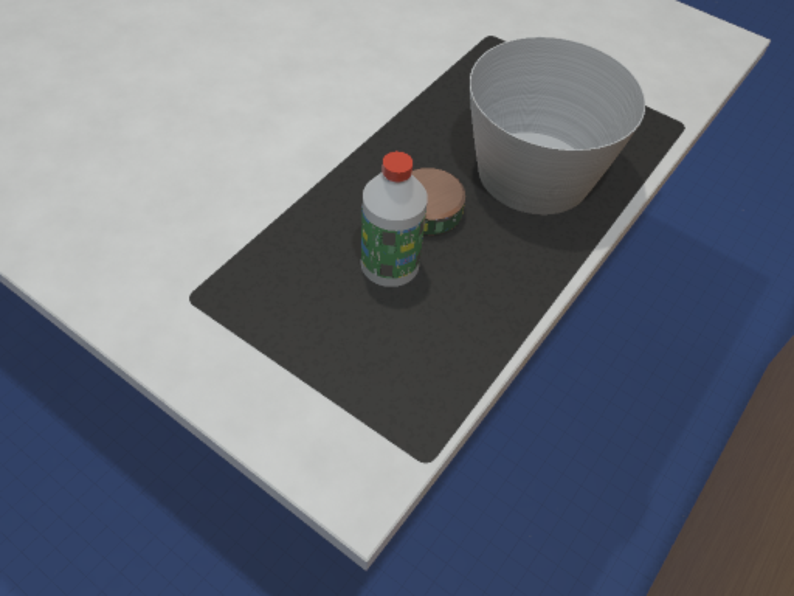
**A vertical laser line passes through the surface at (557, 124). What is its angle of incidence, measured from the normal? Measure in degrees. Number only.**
76

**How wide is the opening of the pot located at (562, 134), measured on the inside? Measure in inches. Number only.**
7.9

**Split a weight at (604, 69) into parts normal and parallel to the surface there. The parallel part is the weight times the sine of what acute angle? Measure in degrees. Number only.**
80

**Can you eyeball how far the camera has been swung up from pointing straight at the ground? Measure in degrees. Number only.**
37

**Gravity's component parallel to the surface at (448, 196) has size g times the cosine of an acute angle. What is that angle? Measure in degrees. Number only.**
90

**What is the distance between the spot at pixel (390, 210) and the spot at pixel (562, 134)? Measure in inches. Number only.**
14.1

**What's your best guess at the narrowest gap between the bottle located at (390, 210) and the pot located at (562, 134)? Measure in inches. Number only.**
4.4

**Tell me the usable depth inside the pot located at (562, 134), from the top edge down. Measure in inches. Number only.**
5.0

